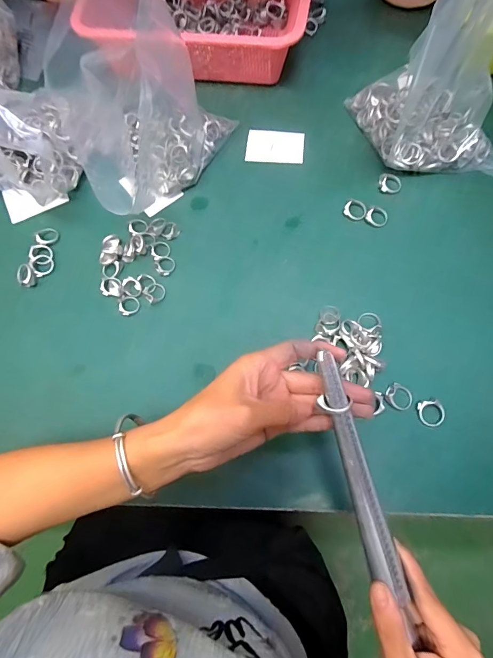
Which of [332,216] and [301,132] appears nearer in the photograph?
[332,216]

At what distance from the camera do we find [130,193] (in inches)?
18.35

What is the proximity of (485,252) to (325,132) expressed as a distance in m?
0.254

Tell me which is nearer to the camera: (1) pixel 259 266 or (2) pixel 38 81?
(1) pixel 259 266

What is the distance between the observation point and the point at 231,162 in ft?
1.620

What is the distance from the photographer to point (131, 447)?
262 mm

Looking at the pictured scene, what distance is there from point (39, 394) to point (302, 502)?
0.964ft

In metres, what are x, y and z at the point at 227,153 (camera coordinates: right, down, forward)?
(-0.025, -0.233, 0.498)

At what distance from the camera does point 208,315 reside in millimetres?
422

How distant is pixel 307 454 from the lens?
366 millimetres

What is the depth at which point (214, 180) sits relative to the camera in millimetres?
486

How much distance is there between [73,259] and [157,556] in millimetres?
360

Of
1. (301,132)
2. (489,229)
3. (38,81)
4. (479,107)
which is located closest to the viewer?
(479,107)

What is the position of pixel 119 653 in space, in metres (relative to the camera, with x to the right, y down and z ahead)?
(-0.074, 0.188, 0.218)

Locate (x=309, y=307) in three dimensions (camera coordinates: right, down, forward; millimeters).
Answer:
(70, -24, 422)

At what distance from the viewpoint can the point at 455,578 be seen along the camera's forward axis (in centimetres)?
91.5

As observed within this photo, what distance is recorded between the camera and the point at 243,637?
0.949ft

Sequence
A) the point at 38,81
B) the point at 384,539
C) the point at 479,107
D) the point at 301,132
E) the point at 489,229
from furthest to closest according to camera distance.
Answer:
the point at 38,81
the point at 301,132
the point at 489,229
the point at 479,107
the point at 384,539

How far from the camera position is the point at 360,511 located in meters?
0.259

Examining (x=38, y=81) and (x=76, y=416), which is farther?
(x=38, y=81)

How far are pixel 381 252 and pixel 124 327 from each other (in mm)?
307

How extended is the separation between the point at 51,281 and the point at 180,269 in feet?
0.506

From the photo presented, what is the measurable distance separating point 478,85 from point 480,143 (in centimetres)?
8.5
